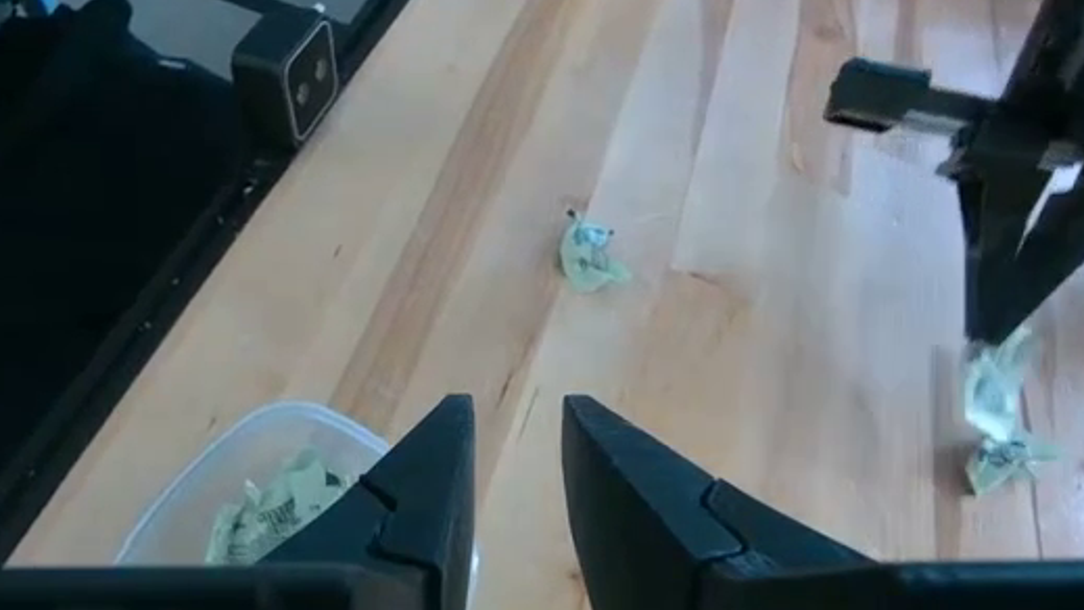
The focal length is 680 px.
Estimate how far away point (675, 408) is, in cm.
28.8
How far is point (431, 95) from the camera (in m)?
0.364
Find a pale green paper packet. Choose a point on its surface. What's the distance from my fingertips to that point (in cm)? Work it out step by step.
Where the fingertips would meet: at (534, 431), depth ≈ 10.9 cm
Pale green paper packet: at (590, 268), depth ≈ 30.9 cm
Forward = object depth - fingertip depth = 30.9 - 10.9 = 20.0 cm
Right of the fingertips ≈ 4.4 cm
Down from the fingertips ≈ -4.0 cm
Distance = √(forward² + right² + down²) = √(20.0² + 4.4² + (-4.0)²) = 20.9 cm
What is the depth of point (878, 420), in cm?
30.0
